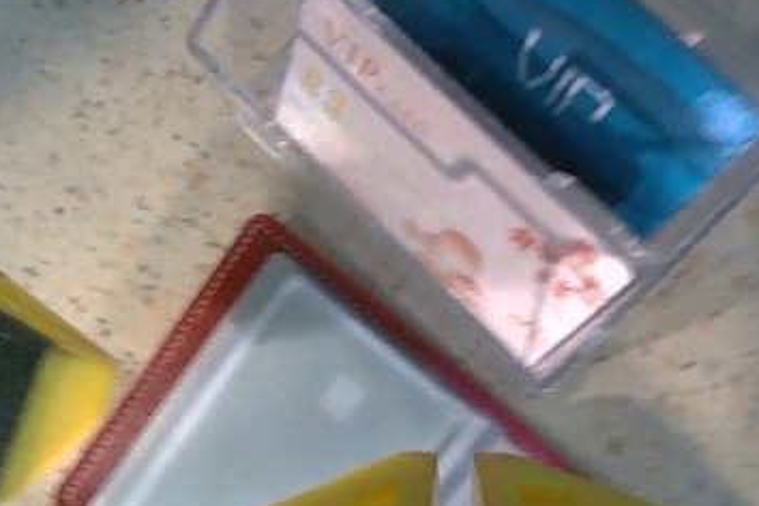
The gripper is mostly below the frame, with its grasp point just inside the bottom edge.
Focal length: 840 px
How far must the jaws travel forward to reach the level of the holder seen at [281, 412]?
Ignoring sideways offset, the holder seen at [281, 412] is ahead of the fingertips along the gripper's axis by 9.4 centimeters.
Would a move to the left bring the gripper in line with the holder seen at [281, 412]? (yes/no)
yes
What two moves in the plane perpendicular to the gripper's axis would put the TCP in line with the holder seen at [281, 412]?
In the tool frame, pointing the fingers straight at the holder seen at [281, 412] calls for a shift of 4.2 centimeters left and 7.1 centimeters down.
